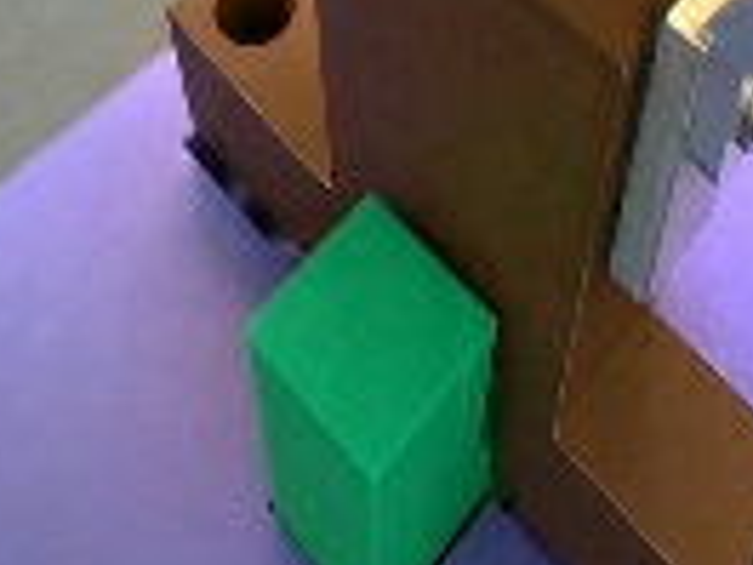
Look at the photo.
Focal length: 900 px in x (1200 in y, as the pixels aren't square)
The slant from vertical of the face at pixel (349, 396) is 89 deg.
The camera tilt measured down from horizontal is 56 deg.
